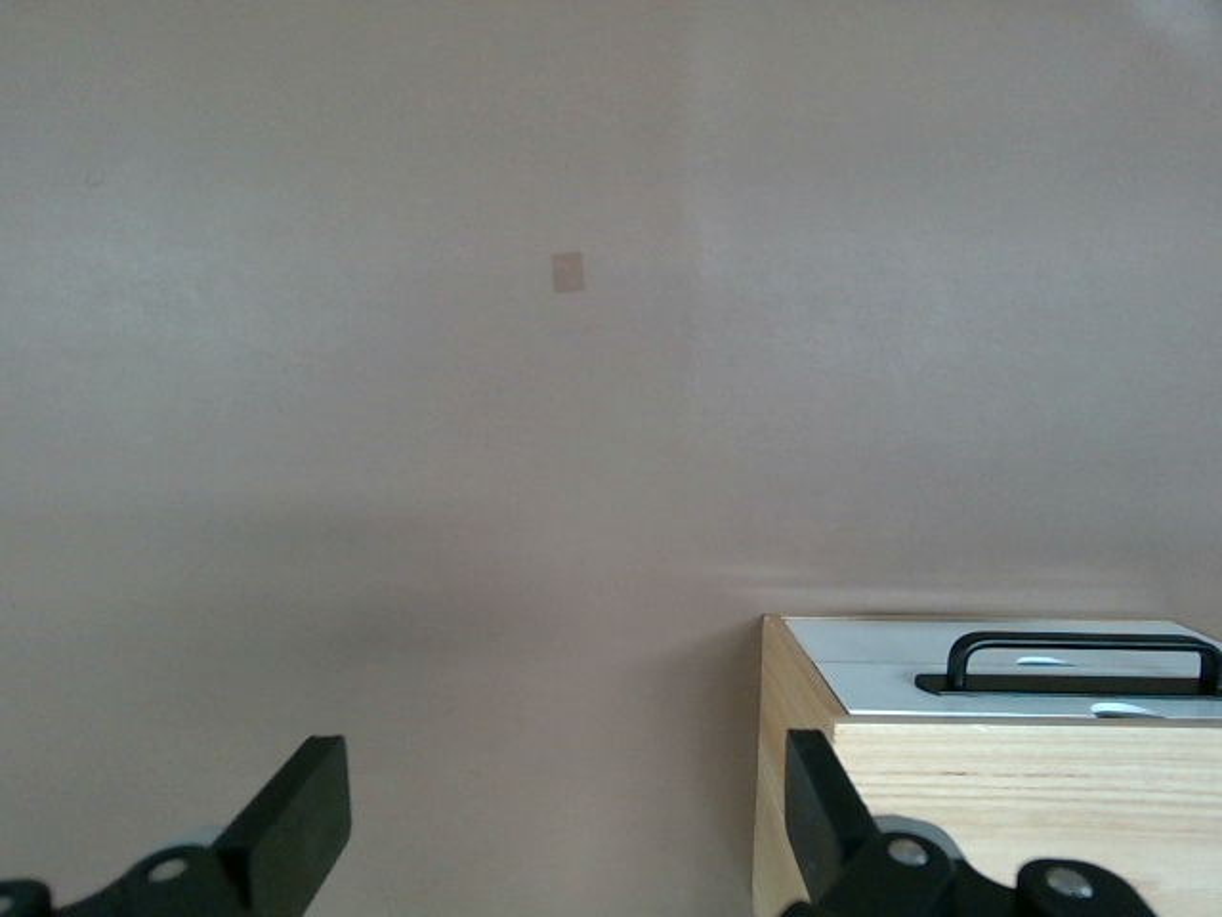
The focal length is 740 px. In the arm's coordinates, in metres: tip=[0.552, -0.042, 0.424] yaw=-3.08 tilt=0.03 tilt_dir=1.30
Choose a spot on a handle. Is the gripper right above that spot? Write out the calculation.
Handle: pixel (969, 644)
Going straight down, the gripper lands at: (609, 484)
Error right in the image ≈ 0.219 m
Error up in the image ≈ -0.082 m
Image right, in the arm's axes = (cos(yaw), sin(yaw)) = (cos(-3.08), sin(-3.08)) = (-0.998, -0.062)
Image up, in the arm's axes = (-sin(yaw), cos(yaw)) = (0.062, -0.998)
Move = error right × image right + error up × image up = 0.219 × (-0.998, -0.062) + (-0.082) × (0.062, -0.998) = (-0.224, 0.068) m
Target = tip + move = (0.552, -0.042) + (-0.224, 0.068) = (0.328, 0.026) m
Distance to move = √((-0.224)² + 0.068²) = 0.234 m
Lined up (within 0.02 m)? 0.234 ≥ 0.02, so no
